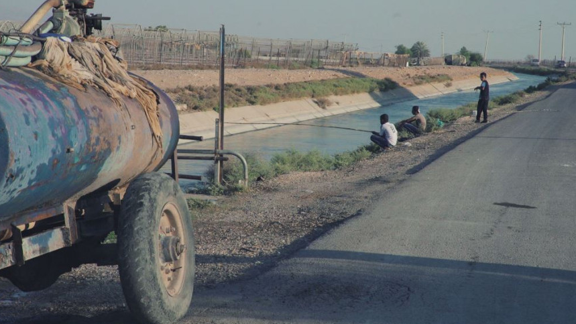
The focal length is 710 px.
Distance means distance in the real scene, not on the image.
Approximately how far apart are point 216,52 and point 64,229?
57.4 m

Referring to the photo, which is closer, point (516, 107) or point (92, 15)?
point (92, 15)

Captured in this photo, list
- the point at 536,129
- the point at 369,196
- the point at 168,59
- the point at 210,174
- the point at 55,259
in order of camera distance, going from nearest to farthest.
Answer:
the point at 55,259
the point at 369,196
the point at 210,174
the point at 536,129
the point at 168,59

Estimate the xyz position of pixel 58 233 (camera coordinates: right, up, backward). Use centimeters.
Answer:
(-149, -46, -453)

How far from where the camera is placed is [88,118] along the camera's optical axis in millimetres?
4659

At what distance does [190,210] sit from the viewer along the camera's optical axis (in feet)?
35.2

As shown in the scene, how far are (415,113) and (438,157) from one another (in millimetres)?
7520

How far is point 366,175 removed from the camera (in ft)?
46.6

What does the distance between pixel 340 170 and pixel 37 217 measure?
12.0m

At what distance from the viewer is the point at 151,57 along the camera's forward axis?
5249cm

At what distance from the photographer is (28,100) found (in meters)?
3.98

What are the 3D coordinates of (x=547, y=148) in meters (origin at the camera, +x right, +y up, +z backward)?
(6.22, 0.32, -17.08)

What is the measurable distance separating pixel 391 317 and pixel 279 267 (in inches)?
68.9

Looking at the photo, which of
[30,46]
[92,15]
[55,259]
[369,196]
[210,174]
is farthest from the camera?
[210,174]

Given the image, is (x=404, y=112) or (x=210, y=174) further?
(x=404, y=112)

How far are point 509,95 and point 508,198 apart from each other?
34.8m

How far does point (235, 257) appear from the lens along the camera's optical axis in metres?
7.72

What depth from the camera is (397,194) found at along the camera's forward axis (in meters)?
11.2

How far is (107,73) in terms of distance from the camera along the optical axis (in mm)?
5587

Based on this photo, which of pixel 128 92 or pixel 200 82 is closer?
pixel 128 92

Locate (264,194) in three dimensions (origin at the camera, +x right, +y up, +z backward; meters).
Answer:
(-0.41, -0.57, -12.24)

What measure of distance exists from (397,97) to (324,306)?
5745 centimetres

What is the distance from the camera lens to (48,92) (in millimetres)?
4338
